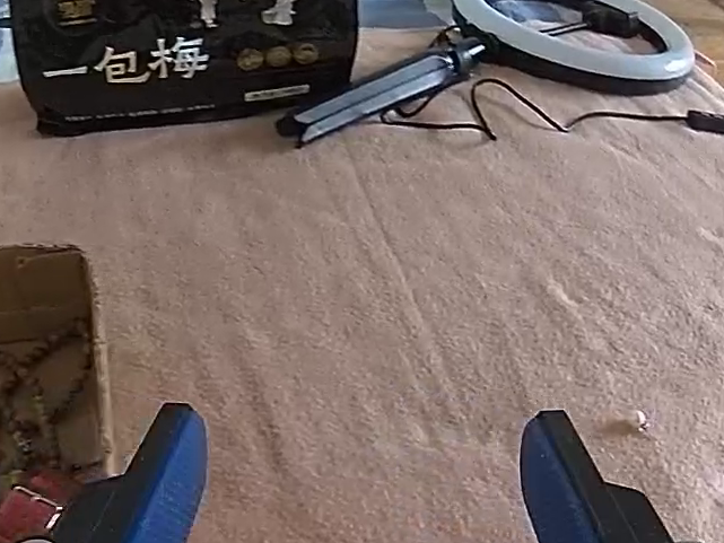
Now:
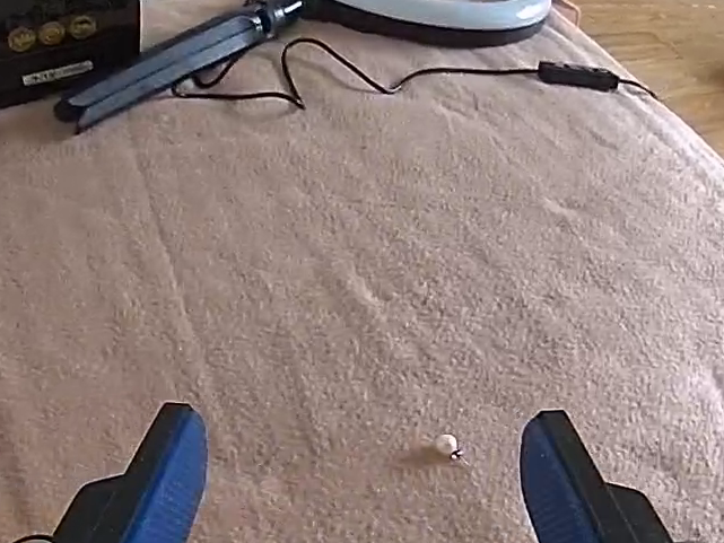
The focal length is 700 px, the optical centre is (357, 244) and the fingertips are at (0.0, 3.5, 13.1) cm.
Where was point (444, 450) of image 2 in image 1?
[634, 423]
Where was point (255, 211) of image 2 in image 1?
[465, 224]
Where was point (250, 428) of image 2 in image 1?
[476, 399]
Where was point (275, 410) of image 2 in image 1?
[495, 386]
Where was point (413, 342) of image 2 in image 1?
[604, 337]
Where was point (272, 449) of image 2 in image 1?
[495, 417]
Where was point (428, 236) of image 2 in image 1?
[610, 253]
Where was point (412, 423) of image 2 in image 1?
[606, 401]
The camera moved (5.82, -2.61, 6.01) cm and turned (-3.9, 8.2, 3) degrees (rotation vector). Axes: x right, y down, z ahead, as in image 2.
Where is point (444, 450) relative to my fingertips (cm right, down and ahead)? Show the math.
Same point in image 1: (634, 423)
Lens distortion: too large to triangulate
Depth ≈ 28.7 cm
Right of the camera ≈ 3.7 cm
Down from the camera ≈ 8.7 cm
From the fingertips = (right, down, depth) - fingertips = (3.7, 8.7, 28.7) - (0.0, 3.5, 13.1) = (3.7, 5.2, 15.6) cm
If I closed now, would that point be between the fingertips? no
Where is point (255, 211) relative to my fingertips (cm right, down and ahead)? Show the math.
Same point in image 1: (465, 224)
Lens distortion: small
With the camera's turn undone = (465, 224) rotated by (3.9, -8.2, -3) degrees = (362, 174)
Disparity in x = 362 - 255 = 107 px
Pixels from centre = 362 - 357 = 5 px
Depth = (focal length · move right - pixels from centre · move ahead) / disparity = (700 · 5.82 - 5 · 6.01) / 107 = (4074 - 30.05) / 107 = 4043.95 / 107 = 37.8 cm
Right of the camera = (x - centre x) · depth / focal length = (255 - 357) · 37.8 / 700 = -5.5 cm
Down from the camera = (y - centre y) · depth / focal length = (211 - 244) · 37.8 / 700 = -1.8 cm
From the fingertips = (right, down, depth) - fingertips = (-5.5, -1.8, 37.8) - (0.0, 3.5, 13.1) = (-5.5, -5.3, 24.7) cm
If I closed now, would that point be between the fingertips? no
